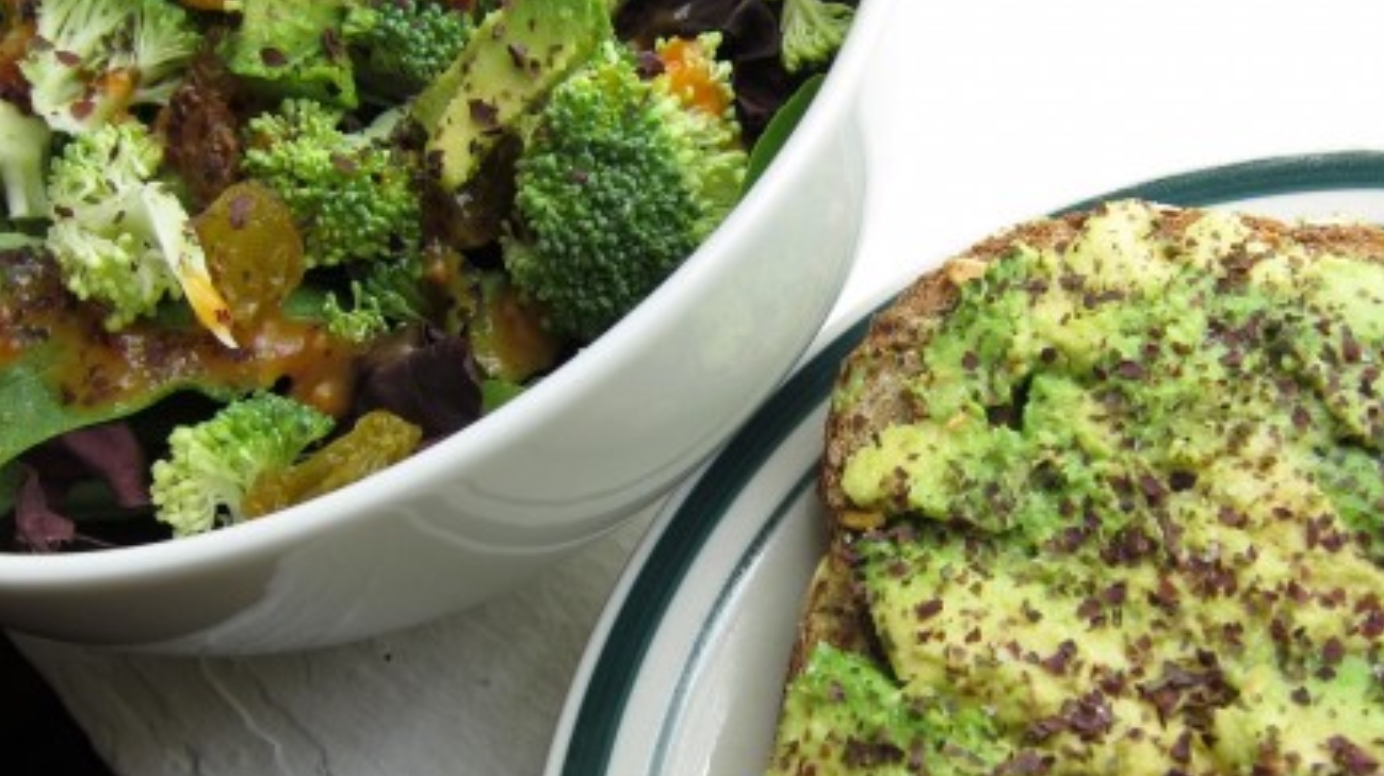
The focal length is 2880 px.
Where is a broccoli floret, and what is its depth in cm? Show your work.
Location: (615, 193)
Opposite edges: (548, 324), (669, 84)
Span in the image = sqrt((669 - 548)^2 + (324 - 84)^2) = 269 px
Real span: about 3.4 cm
Depth = focal length * real span / span in the image = 2880 * 3.4 / 269 = 36.4 cm
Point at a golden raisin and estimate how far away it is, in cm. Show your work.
Location: (250, 250)
Opposite edges: (238, 183), (263, 317)
Span in the image = sqrt((263 - 238)^2 + (317 - 183)^2) = 136 px
Real span: about 1.8 cm
Depth = focal length * real span / span in the image = 2880 * 1.8 / 136 = 38.1 cm
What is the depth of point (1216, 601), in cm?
36.3
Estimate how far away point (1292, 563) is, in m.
0.364
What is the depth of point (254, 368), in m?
0.371
